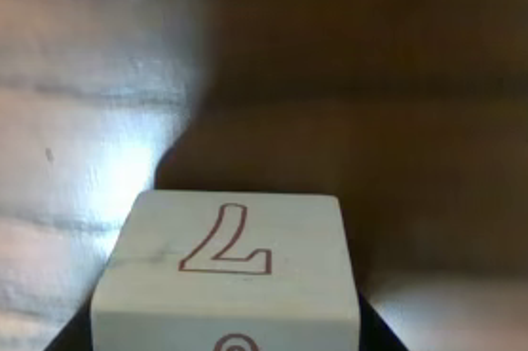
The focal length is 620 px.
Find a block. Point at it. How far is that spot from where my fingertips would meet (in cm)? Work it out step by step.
Where the fingertips would meet: pixel (215, 348), depth ≈ 9.5 cm
Block: pixel (225, 302), depth ≈ 7.1 cm
Ahead = object depth − fingertip depth = 7.1 − 9.5 = -2.4 cm
Right of the fingertips ≈ 0.1 cm
Down from the fingertips ≈ -1.4 cm
Total distance = √(ahead² + right² + down²) = √((-2.4)² + 0.1² + (-1.4)²) = 2.8 cm
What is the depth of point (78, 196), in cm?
10.2
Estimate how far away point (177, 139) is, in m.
0.095
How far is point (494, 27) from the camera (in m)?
0.080
